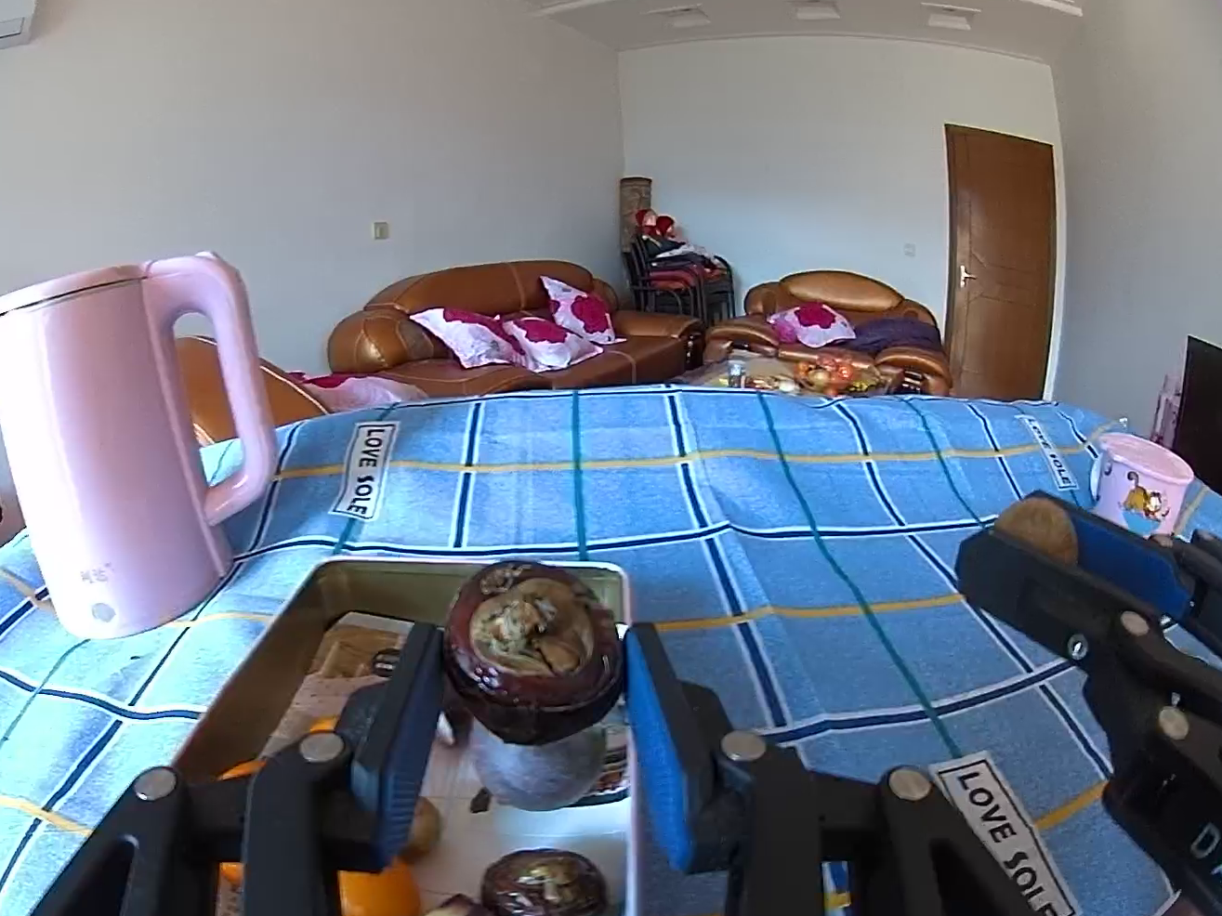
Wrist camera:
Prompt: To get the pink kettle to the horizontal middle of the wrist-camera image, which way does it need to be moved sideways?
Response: right

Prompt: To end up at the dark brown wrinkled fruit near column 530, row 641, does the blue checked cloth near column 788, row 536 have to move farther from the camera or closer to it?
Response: closer

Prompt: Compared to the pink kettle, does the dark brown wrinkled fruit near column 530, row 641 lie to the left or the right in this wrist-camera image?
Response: right

